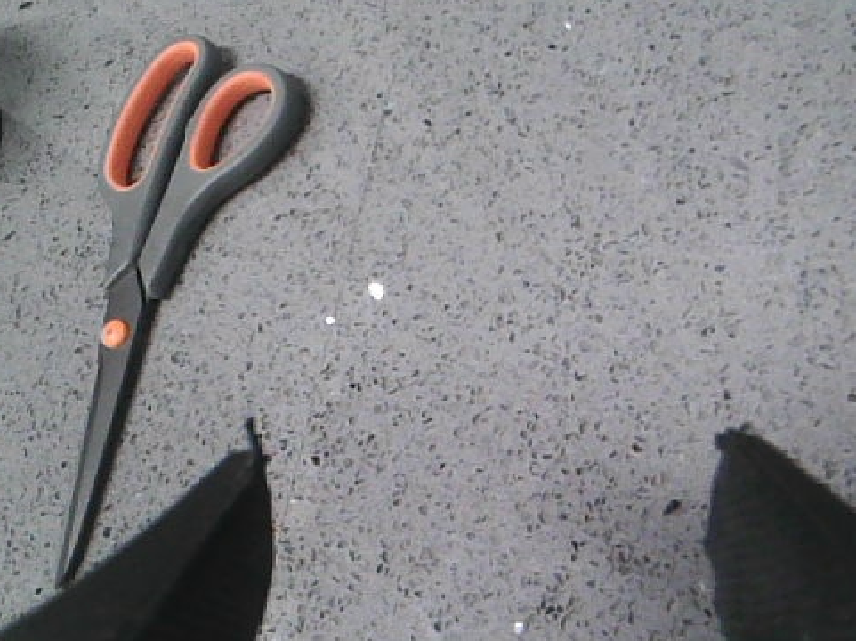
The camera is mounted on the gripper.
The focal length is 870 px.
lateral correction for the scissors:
Left 116 mm.
